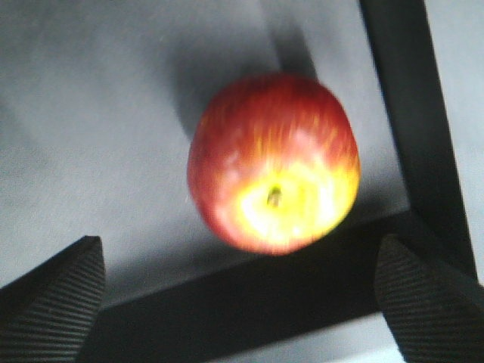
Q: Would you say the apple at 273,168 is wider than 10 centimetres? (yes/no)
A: no
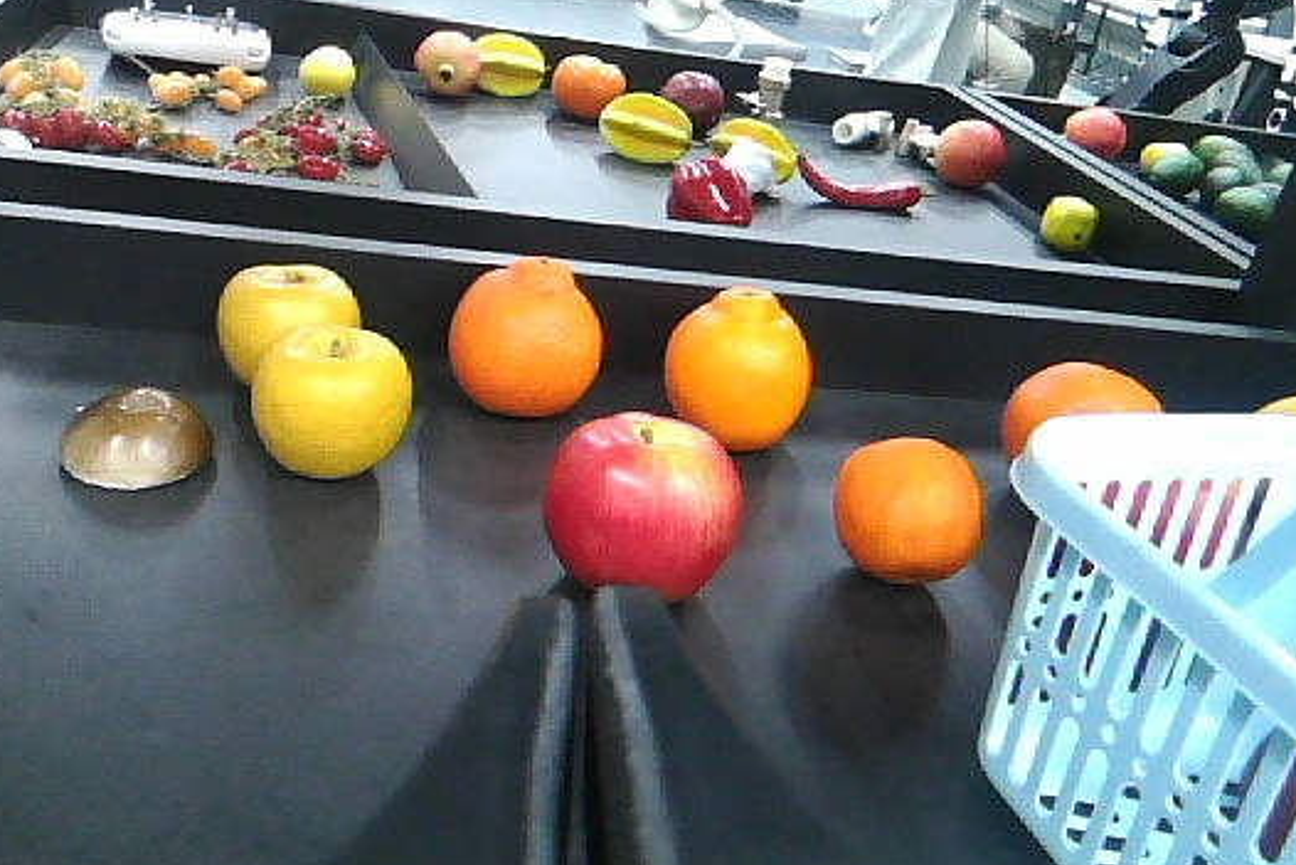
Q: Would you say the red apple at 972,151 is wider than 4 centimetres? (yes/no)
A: yes
